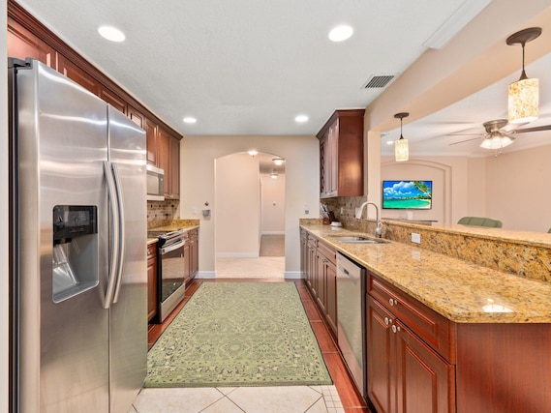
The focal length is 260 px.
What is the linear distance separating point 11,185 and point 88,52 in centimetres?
166

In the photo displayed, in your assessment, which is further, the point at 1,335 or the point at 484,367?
the point at 484,367

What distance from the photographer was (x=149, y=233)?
3.12 m

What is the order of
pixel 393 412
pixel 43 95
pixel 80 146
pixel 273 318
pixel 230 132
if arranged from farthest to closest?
pixel 230 132, pixel 273 318, pixel 393 412, pixel 80 146, pixel 43 95

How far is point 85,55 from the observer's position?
6.61 ft

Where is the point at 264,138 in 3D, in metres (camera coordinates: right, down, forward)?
(-0.20, -1.21, 4.55)

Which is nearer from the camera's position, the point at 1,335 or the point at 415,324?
the point at 1,335

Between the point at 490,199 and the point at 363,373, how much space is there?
23.7 feet

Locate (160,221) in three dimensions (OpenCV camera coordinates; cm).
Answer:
(-193, 26, 417)

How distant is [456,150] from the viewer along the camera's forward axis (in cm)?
642

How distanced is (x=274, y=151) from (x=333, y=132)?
124 cm

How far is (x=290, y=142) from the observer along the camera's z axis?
4.57 m

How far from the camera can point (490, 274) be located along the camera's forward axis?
145cm

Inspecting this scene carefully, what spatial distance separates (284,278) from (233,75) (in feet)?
10.9

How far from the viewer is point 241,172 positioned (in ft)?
21.8

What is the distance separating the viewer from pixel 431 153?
21.8 ft

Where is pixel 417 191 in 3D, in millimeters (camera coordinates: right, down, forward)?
(3762, -415, 6986)

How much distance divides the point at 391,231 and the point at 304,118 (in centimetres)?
193

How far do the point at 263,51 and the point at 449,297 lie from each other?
2025 millimetres

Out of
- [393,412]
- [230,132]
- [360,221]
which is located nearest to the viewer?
[393,412]

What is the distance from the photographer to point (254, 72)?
2338 mm

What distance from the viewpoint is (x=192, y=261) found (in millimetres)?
4144

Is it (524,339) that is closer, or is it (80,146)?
(524,339)
